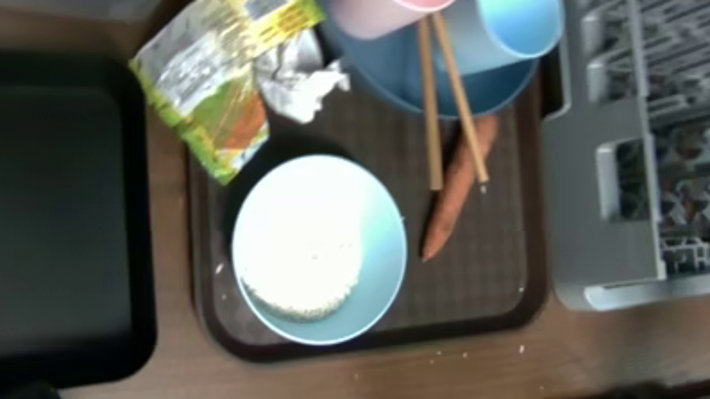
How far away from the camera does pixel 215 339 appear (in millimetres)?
368

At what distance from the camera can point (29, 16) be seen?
34.5 centimetres

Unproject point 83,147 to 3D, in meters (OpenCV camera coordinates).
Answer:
(-0.168, -0.032, 0.352)

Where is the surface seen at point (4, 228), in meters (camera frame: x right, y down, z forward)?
(-0.204, 0.017, 0.329)

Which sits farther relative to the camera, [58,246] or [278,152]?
[278,152]

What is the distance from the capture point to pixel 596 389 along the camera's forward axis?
0.53m

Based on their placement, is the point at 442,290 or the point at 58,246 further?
the point at 442,290

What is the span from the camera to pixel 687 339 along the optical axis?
591mm

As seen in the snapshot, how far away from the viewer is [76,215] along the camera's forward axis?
1.138 feet

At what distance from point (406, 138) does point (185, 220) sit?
182 mm

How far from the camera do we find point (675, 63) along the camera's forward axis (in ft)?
1.94

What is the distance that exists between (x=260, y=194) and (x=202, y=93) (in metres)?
0.07

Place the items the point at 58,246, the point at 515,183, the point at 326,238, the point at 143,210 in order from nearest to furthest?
the point at 58,246 < the point at 143,210 < the point at 326,238 < the point at 515,183

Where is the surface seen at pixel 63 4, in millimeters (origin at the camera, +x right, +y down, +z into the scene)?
(-171, -114, 335)

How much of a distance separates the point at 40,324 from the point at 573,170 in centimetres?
41.5

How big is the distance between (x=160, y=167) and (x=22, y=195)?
0.270ft

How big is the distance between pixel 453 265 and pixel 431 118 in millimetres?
130

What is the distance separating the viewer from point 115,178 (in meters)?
0.36

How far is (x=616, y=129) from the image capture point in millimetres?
461

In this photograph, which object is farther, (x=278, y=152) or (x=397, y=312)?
(x=397, y=312)

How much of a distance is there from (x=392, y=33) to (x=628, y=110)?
0.624 feet

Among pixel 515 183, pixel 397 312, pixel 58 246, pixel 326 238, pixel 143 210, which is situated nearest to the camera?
pixel 58 246

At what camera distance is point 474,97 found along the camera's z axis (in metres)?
0.45
